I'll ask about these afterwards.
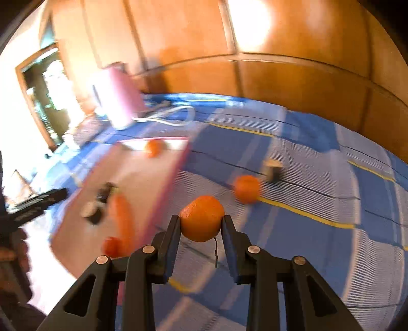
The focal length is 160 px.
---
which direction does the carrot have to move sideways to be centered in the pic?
right
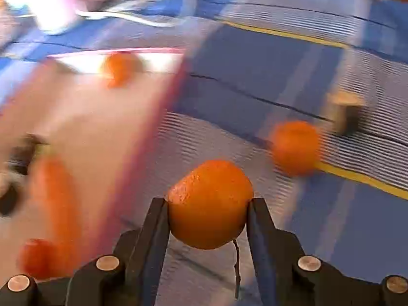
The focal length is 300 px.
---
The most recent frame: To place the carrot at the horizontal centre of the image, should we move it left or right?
right
